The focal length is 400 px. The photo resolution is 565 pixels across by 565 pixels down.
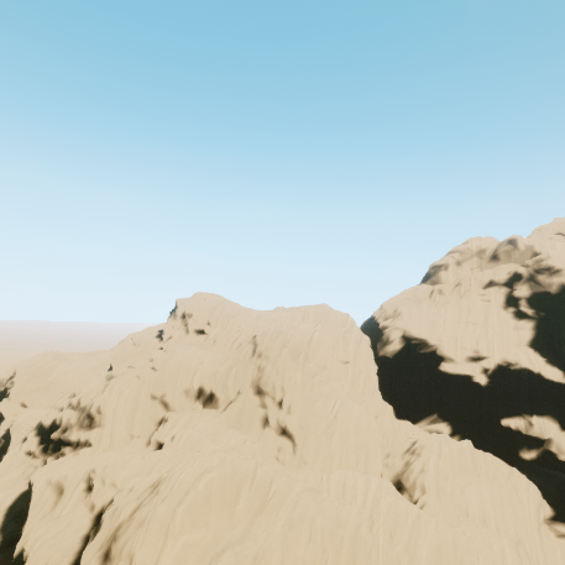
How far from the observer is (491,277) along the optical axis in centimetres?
6029

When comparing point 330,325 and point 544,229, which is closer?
point 330,325

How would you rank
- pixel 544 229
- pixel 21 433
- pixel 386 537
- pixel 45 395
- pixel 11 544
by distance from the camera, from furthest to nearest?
pixel 544 229
pixel 45 395
pixel 21 433
pixel 11 544
pixel 386 537

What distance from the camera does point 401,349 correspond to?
2254 inches

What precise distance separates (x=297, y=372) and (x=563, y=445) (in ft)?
90.9

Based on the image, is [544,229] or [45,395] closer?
[45,395]

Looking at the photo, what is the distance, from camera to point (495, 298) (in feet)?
190

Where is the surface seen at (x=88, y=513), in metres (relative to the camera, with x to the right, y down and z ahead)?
(-14.57, 17.14, 29.53)

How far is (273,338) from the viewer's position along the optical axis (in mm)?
47613

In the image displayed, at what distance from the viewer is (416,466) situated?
41.7 m

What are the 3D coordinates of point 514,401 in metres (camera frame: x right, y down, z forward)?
(26.56, 13.63, 50.54)

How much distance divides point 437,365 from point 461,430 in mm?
7879

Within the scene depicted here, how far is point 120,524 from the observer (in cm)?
2467

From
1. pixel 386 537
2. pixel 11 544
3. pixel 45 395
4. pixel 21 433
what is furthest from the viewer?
pixel 45 395

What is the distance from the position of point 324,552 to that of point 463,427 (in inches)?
1256

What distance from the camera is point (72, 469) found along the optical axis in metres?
34.4

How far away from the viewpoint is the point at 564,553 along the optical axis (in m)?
41.4

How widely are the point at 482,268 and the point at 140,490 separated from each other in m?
56.0

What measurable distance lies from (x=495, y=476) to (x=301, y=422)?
68.7 feet

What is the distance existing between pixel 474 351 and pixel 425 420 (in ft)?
35.6

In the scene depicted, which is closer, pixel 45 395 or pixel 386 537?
pixel 386 537

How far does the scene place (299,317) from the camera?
60.1 m

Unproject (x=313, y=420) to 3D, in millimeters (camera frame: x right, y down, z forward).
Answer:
(2715, 13513, 40637)
